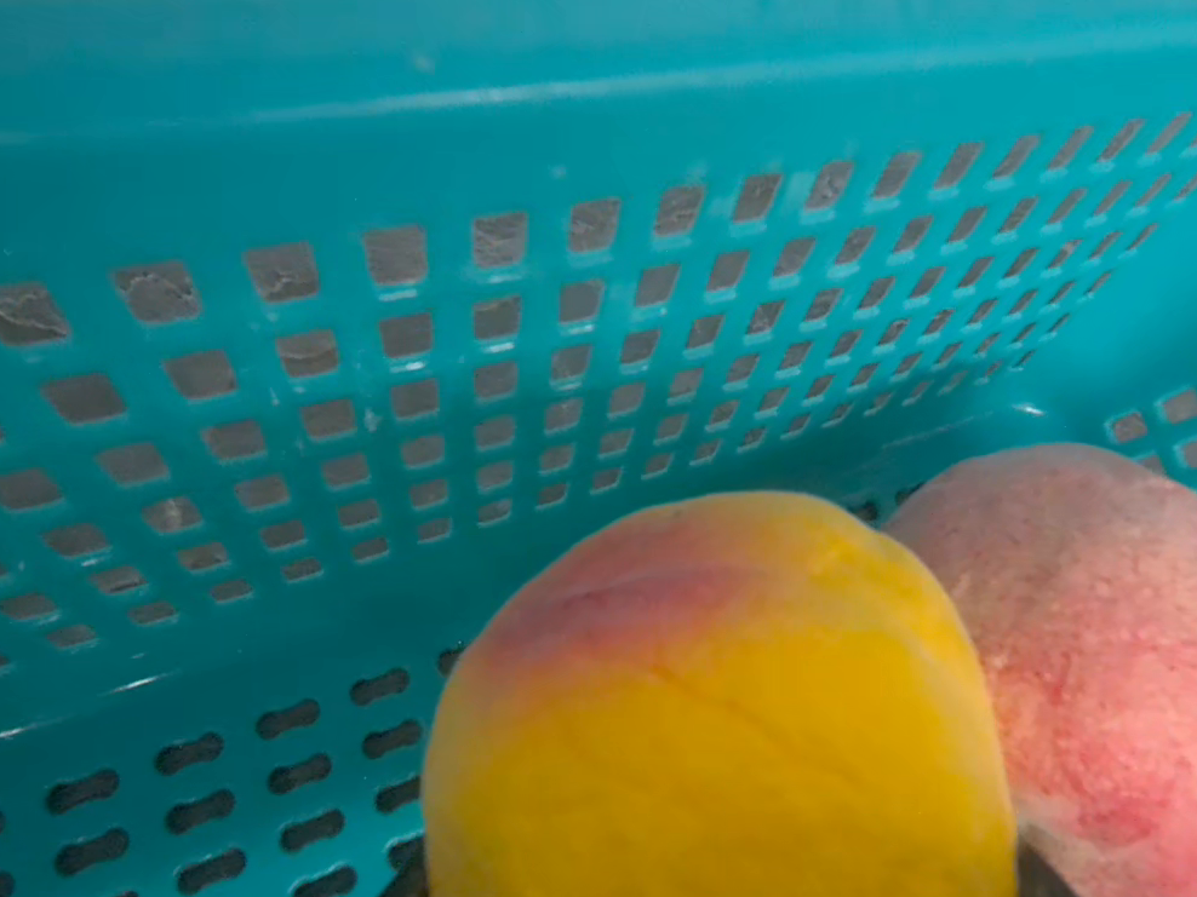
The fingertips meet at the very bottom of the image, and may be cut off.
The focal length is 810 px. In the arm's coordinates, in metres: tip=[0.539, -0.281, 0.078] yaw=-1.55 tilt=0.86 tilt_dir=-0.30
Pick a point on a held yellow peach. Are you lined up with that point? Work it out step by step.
Held yellow peach: at (720, 758)
Spot straight below the gripper: (719, 885)
Offset right in the picture ≈ -0.010 m
Offset up in the picture ≈ 0.014 m
Picture right, in the arm's axes = (cos(yaw), sin(yaw)) = (cos(-1.55), sin(-1.55)) = (0.021, -1.000)
Picture up, in the arm's axes = (-sin(yaw), cos(yaw)) = (1.000, 0.021)
Move = offset right × picture right + offset up × picture up = -0.010 × (0.021, -1.000) + 0.014 × (1.000, 0.021) = (0.014, 0.010) m
New position = tip + move = (0.539, -0.281) + (0.014, 0.010) = (0.553, -0.271) m
Distance to move = √(0.014² + 0.010²) = 0.017 m
Lined up (within 0.02 m)? 0.017 < 0.02, so yes
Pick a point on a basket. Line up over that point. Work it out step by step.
Basket: at (696, 29)
Spot straight below the gripper: (719, 885)
Offset right in the picture ≈ -0.016 m
Offset up in the picture ≈ 0.078 m
Picture right, in the arm's axes = (cos(yaw), sin(yaw)) = (cos(-1.55), sin(-1.55)) = (0.021, -1.000)
Picture up, in the arm's axes = (-sin(yaw), cos(yaw)) = (1.000, 0.021)
Move = offset right × picture right + offset up × picture up = -0.016 × (0.021, -1.000) + 0.078 × (1.000, 0.021) = (0.078, 0.018) m
New position = tip + move = (0.539, -0.281) + (0.078, 0.018) = (0.617, -0.263) m
Distance to move = √(0.078² + 0.018²) = 0.080 m
Lined up before moving (within 0.02 m)? 0.080 ≥ 0.02, so no
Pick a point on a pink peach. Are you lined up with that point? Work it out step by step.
Pink peach: at (1162, 697)
Spot straight below the gripper: (719, 885)
Offset right in the picture ≈ 0.066 m
Offset up in the picture ≈ 0.021 m
Picture right, in the arm's axes = (cos(yaw), sin(yaw)) = (cos(-1.55), sin(-1.55)) = (0.021, -1.000)
Picture up, in the arm's axes = (-sin(yaw), cos(yaw)) = (1.000, 0.021)
Move = offset right × picture right + offset up × picture up = 0.066 × (0.021, -1.000) + 0.021 × (1.000, 0.021) = (0.022, -0.066) m
New position = tip + move = (0.539, -0.281) + (0.022, -0.066) = (0.561, -0.347) m
Distance to move = √(0.022² + (-0.066)²) = 0.070 m
Lined up (within 0.02 m)? 0.070 ≥ 0.02, so no
